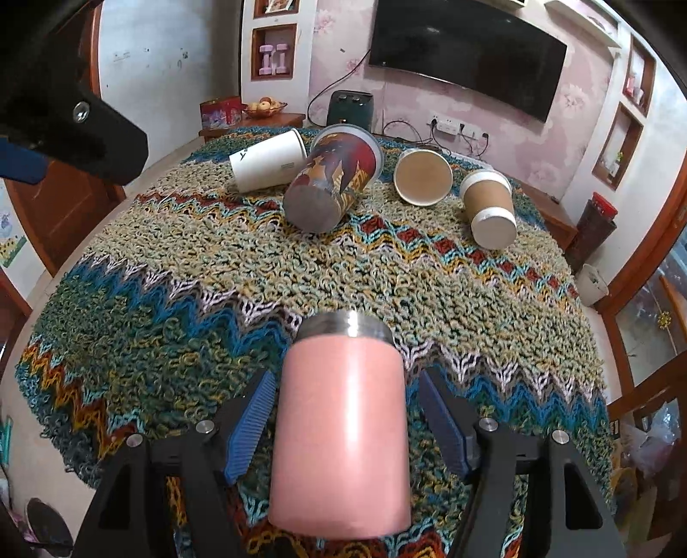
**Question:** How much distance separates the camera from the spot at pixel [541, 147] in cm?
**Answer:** approx. 111.2 cm

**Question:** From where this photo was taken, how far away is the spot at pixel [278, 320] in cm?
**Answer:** approx. 19.2 cm

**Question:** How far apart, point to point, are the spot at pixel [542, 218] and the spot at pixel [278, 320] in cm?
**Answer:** approx. 46.7 cm

